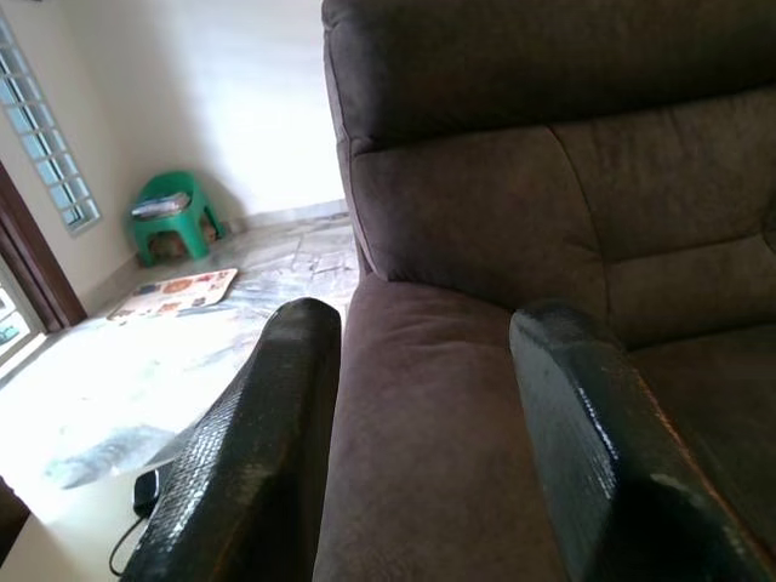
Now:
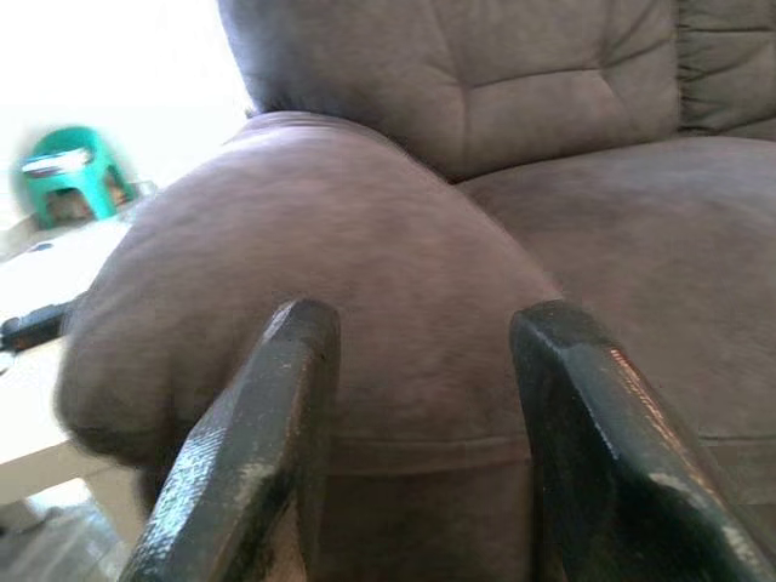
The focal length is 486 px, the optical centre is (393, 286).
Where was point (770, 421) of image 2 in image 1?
out of view
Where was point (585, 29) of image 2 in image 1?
[748, 192]
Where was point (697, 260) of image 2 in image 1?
out of view
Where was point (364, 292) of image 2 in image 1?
out of view
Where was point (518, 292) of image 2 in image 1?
out of view
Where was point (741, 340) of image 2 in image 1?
out of view
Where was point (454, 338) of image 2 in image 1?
out of view
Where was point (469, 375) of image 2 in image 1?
out of view
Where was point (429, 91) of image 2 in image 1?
[570, 272]
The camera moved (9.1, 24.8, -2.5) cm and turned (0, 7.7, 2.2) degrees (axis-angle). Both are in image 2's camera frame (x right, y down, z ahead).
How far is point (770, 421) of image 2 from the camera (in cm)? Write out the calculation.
Same point in image 1: out of view, so can't triangulate
Estimated depth ≈ 30.2 cm
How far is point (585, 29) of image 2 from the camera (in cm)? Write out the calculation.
Same point in image 1: (748, 192)
Lens distortion: small
Without the rotation = (748, 192) rotated by (0, -7.7, -2.2) degrees = (653, 188)
Parallax in y = 188 - 29 = 159 px
Pixels from centre = 188 - 286 = -98 px
Depth = (focal length · move down - pixels from centre · move ahead) / parallax = (486 · 24.8 - (-98) · (-2.5)) / 159 = (12052.8 - 245) / 159 = 11807.8 / 159 = 74.3 cm
